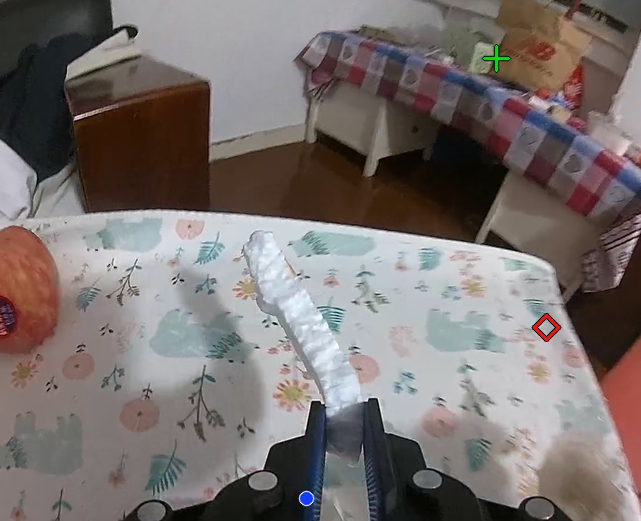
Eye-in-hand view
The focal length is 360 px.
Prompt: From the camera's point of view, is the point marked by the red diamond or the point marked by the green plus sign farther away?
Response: The point marked by the green plus sign

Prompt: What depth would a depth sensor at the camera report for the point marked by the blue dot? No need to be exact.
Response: About 7 centimetres

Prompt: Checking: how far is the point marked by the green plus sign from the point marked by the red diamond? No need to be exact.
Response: About 130 centimetres

